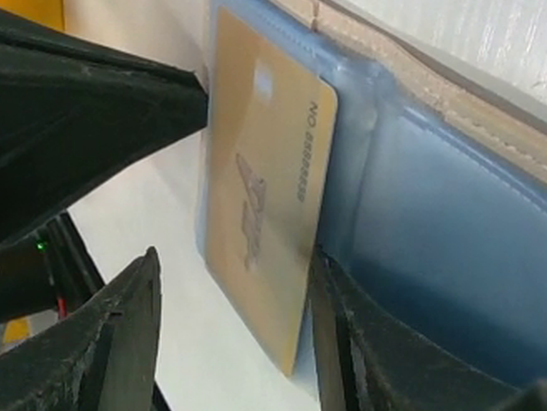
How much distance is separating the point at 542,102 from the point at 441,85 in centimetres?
1.9

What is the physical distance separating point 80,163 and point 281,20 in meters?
0.080

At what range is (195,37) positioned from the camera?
0.204m

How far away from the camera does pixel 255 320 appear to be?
19.3 centimetres

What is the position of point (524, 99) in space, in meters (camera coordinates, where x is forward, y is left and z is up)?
(0.102, -0.039, 0.017)

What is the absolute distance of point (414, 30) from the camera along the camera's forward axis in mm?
120

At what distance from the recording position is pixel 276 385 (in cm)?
21.5

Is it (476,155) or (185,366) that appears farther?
(185,366)

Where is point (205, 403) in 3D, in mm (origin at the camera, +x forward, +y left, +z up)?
(289, 30, -87)

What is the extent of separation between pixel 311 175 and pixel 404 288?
0.032 metres

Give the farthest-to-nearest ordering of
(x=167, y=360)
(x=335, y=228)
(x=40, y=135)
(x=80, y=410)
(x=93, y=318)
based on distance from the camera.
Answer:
(x=167, y=360) > (x=40, y=135) > (x=335, y=228) > (x=93, y=318) > (x=80, y=410)

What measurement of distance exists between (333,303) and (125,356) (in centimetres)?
3.7

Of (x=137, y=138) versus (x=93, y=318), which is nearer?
(x=93, y=318)

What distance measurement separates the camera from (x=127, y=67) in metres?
0.183

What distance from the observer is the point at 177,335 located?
30.0 centimetres

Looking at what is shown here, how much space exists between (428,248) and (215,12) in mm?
90

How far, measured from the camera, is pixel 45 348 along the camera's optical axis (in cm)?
9.3

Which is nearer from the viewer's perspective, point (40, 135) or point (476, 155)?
point (476, 155)

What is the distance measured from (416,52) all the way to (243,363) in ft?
0.482

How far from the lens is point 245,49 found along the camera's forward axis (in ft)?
0.528

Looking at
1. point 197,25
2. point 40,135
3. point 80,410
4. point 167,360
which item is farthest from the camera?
point 167,360

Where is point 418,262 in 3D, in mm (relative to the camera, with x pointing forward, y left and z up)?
(128, -28, -11)

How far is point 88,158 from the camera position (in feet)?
0.628
